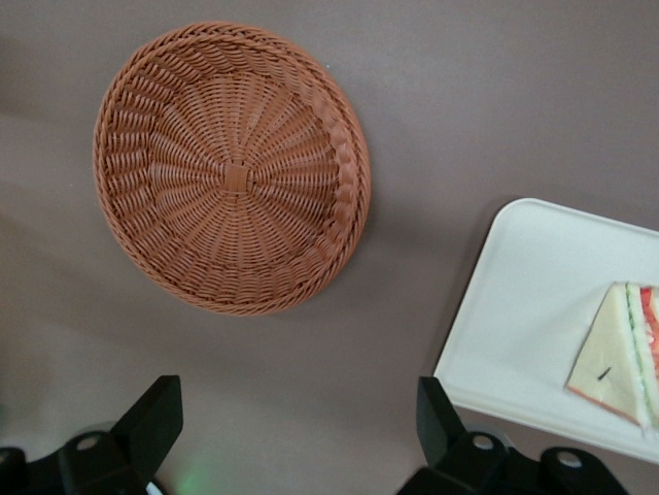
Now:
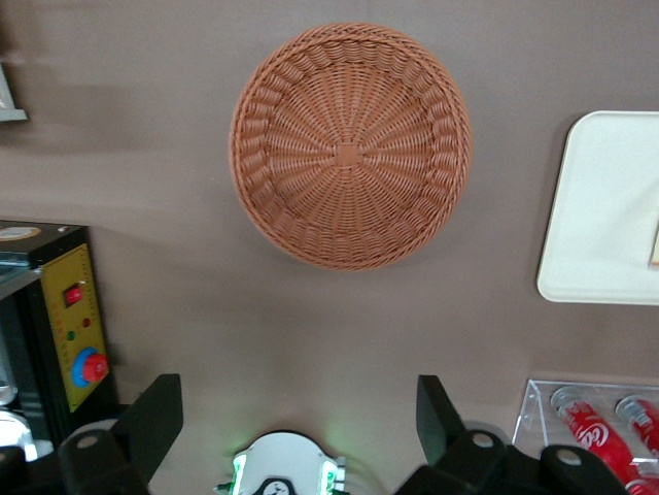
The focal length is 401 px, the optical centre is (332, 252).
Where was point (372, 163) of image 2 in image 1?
[262, 194]
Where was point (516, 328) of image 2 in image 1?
[403, 420]
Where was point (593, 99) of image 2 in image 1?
[529, 184]
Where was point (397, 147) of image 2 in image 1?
[296, 184]
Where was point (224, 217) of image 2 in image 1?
[97, 214]
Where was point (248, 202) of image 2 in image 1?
[107, 205]
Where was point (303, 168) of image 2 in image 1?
[187, 181]
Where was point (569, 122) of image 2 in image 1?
[500, 203]
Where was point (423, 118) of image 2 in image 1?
[329, 157]
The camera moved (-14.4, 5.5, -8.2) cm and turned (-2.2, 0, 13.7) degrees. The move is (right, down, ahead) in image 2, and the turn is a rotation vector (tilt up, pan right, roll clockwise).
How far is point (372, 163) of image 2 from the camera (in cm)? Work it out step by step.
Match in image 1: (262, 194)
Lens distortion: small
Corrected for the turn = (262, 194) rotated by (2.2, 0, -13.7) degrees = (248, 197)
Parallax in x = 248 − 372 = -124 px
Pixels from centre = 248 − 332 = -84 px
Depth = (focal length × move right − pixels from centre × move ahead) / parallax = (401 × (-14.4) − (-84) × (-8.2)) / (-124) = (-5774.4 − 688.8) / (-124) = -6463.2 / (-124) = 52.1 cm
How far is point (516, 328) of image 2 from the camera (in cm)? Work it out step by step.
Match in image 1: (403, 420)
Lens distortion: small
Corrected for the turn = (403, 420) rotated by (2.2, 0, -13.7) degrees = (437, 381)
Parallax in x = 437 − 516 = -79 px
Pixels from centre = 437 − 332 = 105 px
Depth = (focal length × move right − pixels from centre × move ahead) / parallax = (401 × (-14.4) − 105 × (-8.2)) / (-79) = (-5774.4 − (-861)) / (-79) = -4913.4 / (-79) = 62.2 cm
